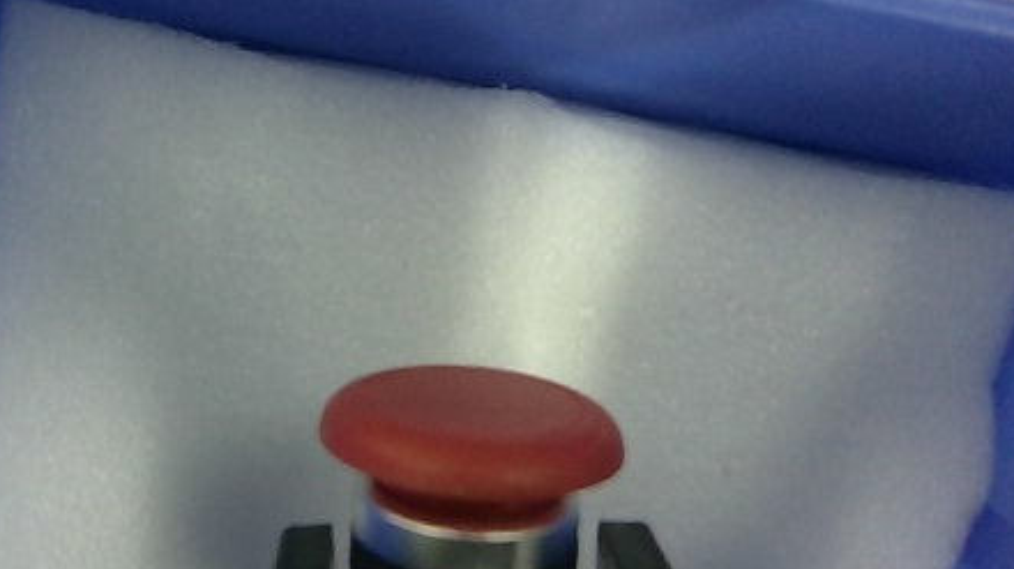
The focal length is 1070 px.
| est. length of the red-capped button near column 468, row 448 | 40 mm |
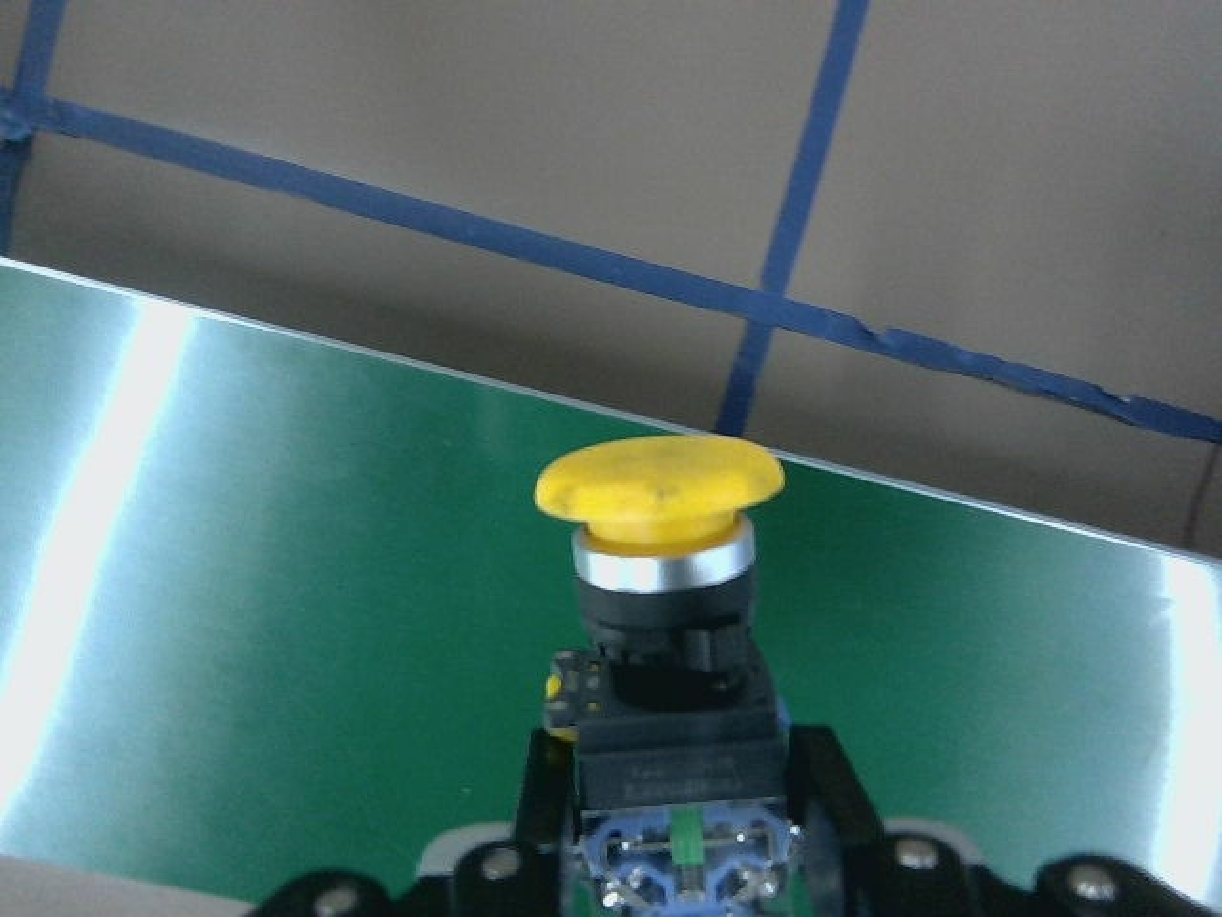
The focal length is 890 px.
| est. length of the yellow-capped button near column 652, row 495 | 40 mm |
